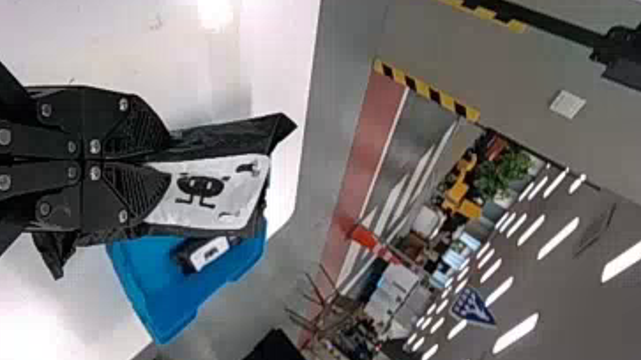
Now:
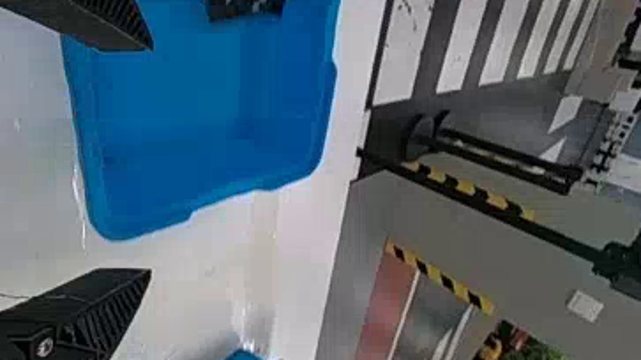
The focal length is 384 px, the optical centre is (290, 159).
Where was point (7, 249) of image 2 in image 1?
out of view
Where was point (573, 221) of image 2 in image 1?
[574, 19]
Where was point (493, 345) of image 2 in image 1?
[469, 158]
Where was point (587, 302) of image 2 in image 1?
[569, 101]
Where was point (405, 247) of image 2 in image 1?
[394, 66]
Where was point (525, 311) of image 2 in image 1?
[508, 116]
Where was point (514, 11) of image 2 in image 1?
out of view
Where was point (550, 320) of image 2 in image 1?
[530, 122]
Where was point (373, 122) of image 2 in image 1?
out of view
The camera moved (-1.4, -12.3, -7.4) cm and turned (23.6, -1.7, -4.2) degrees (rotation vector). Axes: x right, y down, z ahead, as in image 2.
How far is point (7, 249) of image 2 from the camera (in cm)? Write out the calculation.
In image 1: out of view, so can't triangulate
Depth ≈ 29.7 cm
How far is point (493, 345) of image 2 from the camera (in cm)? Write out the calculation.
In image 1: (469, 158)
Lens distortion: small
With the camera's turn undone = (469, 158) rotated by (-23.6, 1.7, 4.2) degrees = (495, 343)
Disparity in x = 495 - 493 = 2 px, too small to triangulate
Depth ≈ 937.6 cm
